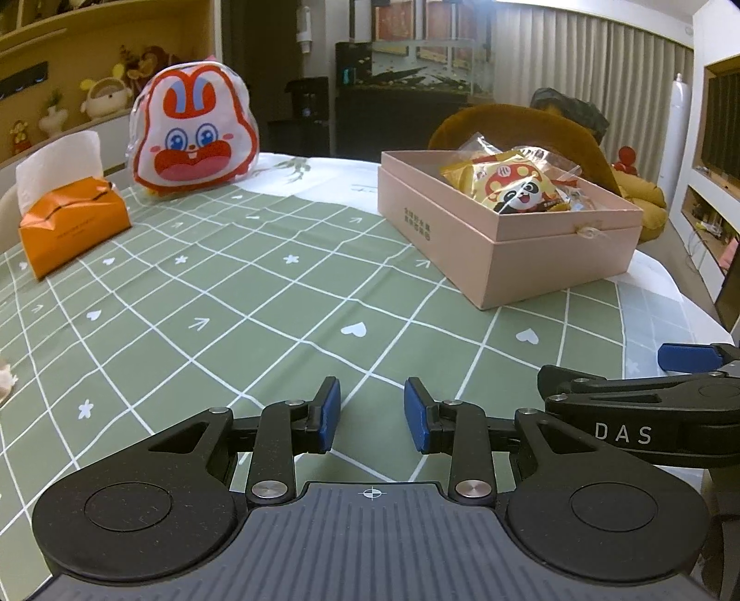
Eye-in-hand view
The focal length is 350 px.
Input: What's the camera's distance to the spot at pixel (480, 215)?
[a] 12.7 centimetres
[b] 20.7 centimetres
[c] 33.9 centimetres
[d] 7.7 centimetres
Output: b
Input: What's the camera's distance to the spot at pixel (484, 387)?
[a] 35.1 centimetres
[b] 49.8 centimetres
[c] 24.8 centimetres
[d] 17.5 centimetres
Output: d
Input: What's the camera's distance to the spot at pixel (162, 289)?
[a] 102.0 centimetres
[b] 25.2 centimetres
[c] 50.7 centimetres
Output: b
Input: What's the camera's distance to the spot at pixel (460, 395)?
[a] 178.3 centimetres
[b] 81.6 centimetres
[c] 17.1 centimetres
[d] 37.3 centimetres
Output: c
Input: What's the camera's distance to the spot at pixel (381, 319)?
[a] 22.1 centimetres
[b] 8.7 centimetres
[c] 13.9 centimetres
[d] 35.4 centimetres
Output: a
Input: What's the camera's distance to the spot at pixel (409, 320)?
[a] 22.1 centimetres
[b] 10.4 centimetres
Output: a
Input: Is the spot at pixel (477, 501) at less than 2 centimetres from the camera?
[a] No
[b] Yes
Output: a
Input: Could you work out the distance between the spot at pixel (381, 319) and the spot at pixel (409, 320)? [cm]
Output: 1.8 centimetres
